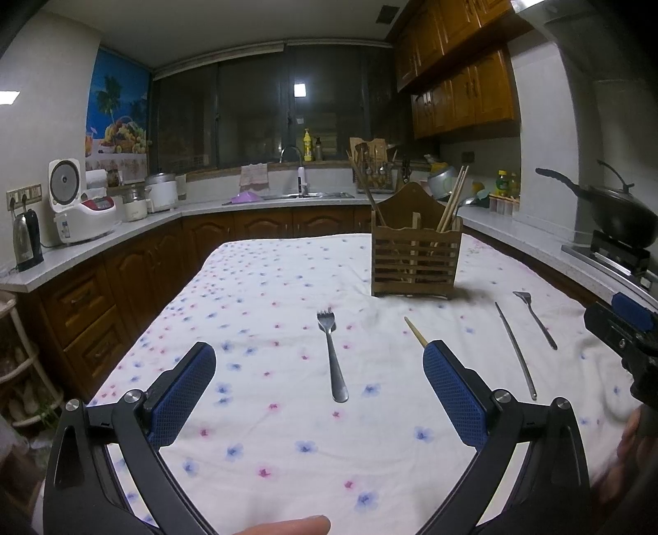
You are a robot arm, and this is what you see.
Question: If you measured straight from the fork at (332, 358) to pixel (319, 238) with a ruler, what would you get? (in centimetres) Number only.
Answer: 48.8

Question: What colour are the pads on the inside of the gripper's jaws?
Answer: Blue

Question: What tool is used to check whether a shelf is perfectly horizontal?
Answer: A spirit level

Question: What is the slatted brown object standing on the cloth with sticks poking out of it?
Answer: It is a wooden utensil holder.

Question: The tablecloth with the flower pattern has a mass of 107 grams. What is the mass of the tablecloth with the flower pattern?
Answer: The tablecloth has a mass of 107 grams.

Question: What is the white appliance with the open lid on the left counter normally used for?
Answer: Cooking

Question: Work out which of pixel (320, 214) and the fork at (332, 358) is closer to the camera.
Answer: fork at (332, 358)

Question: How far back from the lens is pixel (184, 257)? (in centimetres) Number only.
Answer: 145.9

